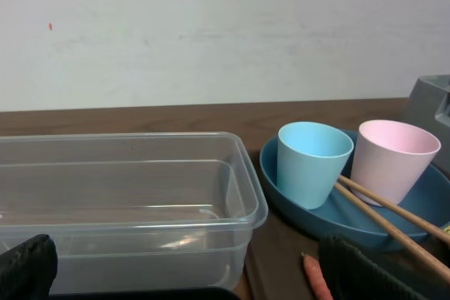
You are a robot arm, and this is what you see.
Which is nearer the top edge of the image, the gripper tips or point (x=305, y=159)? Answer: Point (x=305, y=159)
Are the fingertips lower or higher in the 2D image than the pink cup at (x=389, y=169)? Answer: Lower
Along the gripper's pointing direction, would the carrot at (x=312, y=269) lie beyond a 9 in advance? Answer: No
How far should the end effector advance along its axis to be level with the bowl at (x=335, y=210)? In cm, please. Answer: 19.3 cm
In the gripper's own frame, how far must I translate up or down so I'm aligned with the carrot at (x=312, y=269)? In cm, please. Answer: Down by 13.5 cm
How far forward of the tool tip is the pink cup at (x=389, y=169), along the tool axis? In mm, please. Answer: 185 mm
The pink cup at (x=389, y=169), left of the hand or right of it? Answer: Right
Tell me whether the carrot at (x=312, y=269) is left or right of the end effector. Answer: Right
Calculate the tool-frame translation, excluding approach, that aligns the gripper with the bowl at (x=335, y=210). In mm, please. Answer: Right by 175 mm; down by 137 mm
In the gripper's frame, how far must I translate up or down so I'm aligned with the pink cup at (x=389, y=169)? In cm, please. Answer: Down by 7.7 cm
